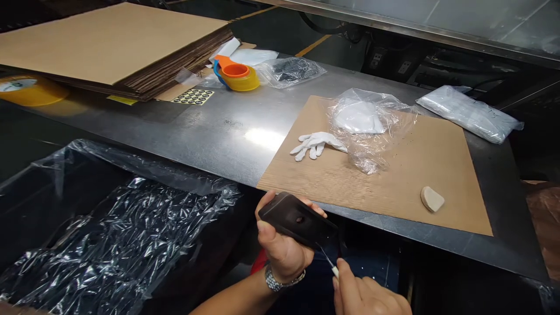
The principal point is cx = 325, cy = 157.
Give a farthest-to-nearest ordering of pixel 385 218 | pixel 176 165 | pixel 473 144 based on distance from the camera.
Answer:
pixel 473 144 → pixel 176 165 → pixel 385 218

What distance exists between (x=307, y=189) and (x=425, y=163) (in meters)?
0.34

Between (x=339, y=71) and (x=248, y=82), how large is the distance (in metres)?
0.36

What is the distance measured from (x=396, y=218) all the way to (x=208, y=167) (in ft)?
1.53

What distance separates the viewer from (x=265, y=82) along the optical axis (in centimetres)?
49.6

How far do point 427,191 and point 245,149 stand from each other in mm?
473

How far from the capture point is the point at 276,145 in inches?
14.68

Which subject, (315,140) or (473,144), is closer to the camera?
(315,140)

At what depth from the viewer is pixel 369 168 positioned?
0.36 m

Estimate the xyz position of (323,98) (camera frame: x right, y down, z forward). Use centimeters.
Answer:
(-0.8, -26.4, 47.0)

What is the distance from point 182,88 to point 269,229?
63.8 centimetres

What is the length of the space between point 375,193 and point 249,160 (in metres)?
0.33

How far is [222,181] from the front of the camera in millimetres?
363

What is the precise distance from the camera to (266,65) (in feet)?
1.54

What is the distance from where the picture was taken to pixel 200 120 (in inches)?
15.66

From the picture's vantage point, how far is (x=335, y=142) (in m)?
0.37

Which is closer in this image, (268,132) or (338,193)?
(338,193)

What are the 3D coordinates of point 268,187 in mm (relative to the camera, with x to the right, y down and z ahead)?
(-130, 91, 314)

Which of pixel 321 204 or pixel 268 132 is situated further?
pixel 268 132

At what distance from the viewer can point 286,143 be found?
1.231 ft

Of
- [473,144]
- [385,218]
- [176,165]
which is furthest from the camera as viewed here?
[473,144]

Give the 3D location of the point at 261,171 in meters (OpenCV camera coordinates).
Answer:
(-0.154, 0.045, 0.338)

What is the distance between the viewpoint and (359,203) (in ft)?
1.04
